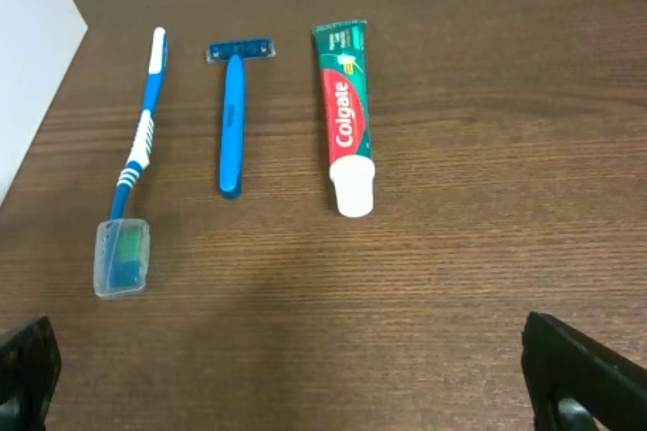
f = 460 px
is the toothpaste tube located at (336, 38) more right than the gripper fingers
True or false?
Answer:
True.
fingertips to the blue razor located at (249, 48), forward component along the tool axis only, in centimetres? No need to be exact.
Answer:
About 23 centimetres.
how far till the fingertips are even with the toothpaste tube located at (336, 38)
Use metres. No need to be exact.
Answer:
About 0.22 metres.
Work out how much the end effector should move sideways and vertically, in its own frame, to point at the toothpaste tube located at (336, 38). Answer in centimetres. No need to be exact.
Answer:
It's 3 centimetres right and 3 centimetres up.
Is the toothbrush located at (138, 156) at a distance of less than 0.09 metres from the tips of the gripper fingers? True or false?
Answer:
False.
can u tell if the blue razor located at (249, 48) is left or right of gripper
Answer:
Left, I think.
